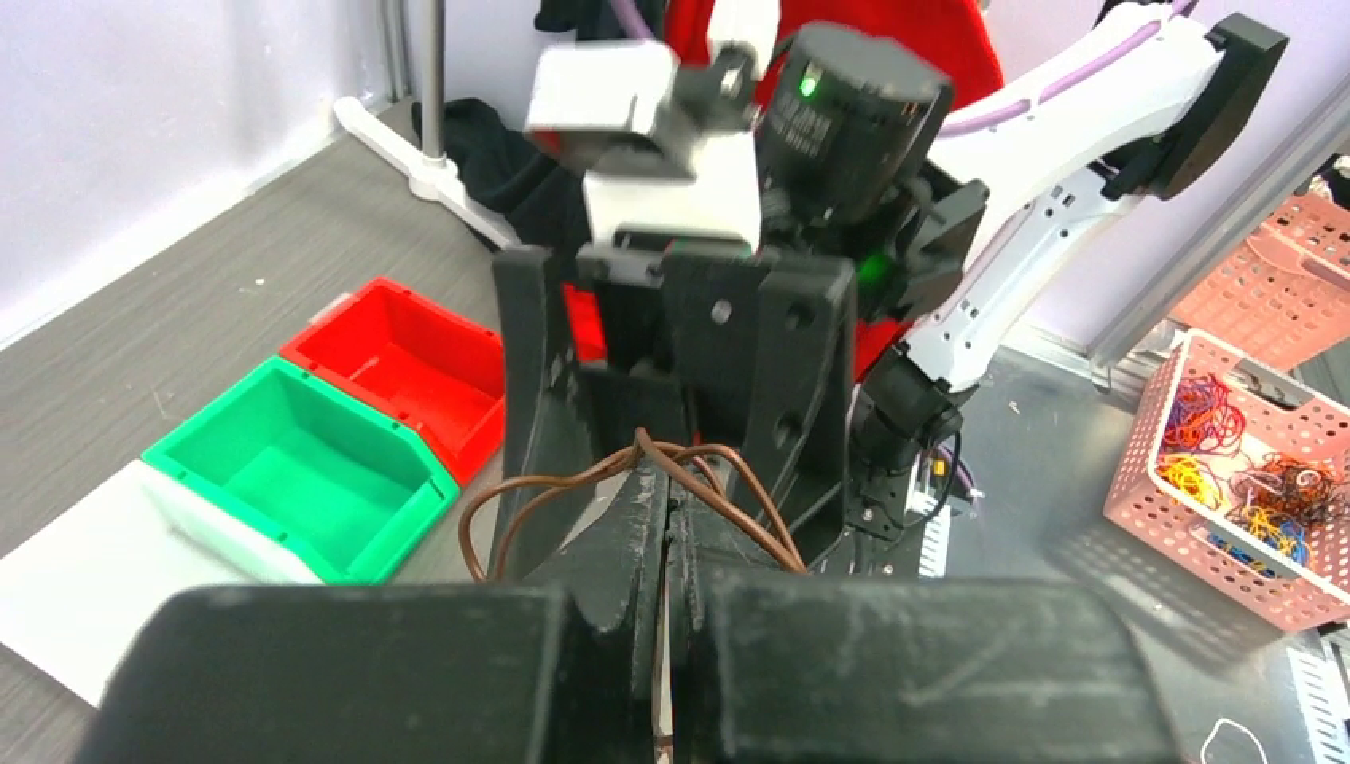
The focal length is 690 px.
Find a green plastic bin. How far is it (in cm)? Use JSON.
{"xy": [320, 473], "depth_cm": 57.6}
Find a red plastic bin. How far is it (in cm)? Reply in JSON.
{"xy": [390, 349], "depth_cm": 67.2}
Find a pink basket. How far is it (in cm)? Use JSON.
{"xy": [1301, 425], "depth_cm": 77.3}
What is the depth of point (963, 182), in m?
0.335
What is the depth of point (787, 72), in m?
0.244
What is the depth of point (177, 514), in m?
0.485
